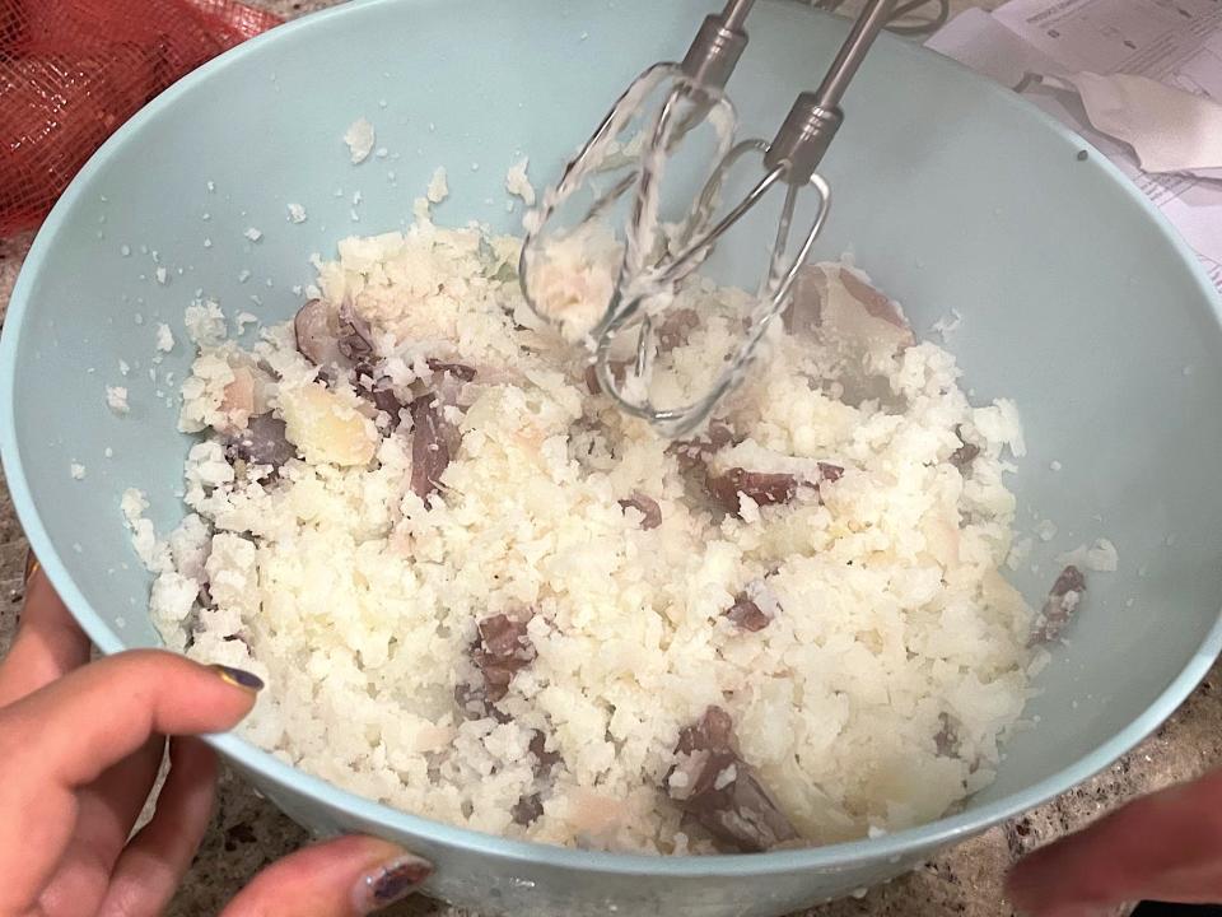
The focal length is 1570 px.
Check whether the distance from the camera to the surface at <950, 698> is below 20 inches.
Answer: Yes
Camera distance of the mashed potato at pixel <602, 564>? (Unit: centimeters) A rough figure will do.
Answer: The camera is 36 centimeters from the mashed potato at pixel <602, 564>.
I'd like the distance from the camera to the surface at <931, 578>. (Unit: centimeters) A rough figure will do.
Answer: 36 centimeters or so.
